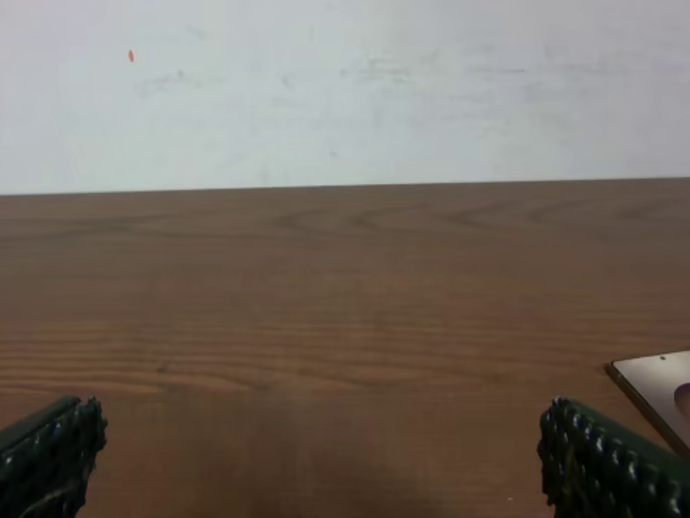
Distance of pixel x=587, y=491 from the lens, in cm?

8.5 cm

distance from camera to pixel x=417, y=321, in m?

0.379 m

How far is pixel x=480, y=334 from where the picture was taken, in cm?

36.6 cm

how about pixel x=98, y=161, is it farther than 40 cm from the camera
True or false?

true

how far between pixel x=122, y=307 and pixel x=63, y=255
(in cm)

12.8 cm

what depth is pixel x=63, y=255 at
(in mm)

459 mm

